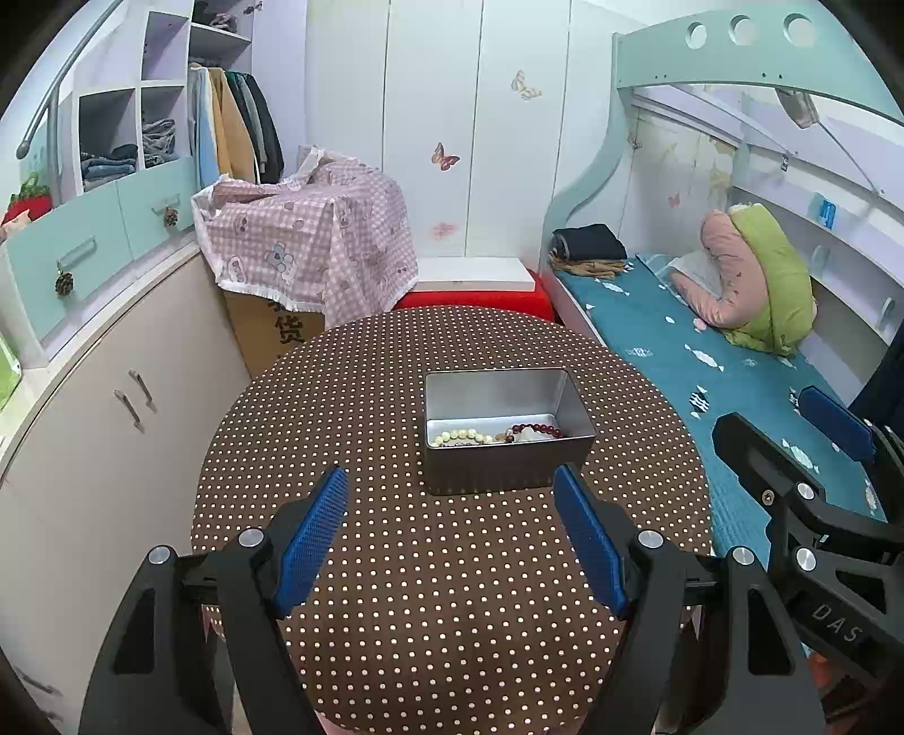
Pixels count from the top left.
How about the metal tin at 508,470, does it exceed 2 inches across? Yes
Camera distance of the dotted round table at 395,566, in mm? 252 millimetres
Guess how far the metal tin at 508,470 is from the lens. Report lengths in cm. 29.0 centimetres
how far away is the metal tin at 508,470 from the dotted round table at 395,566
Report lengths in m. 0.125 metres
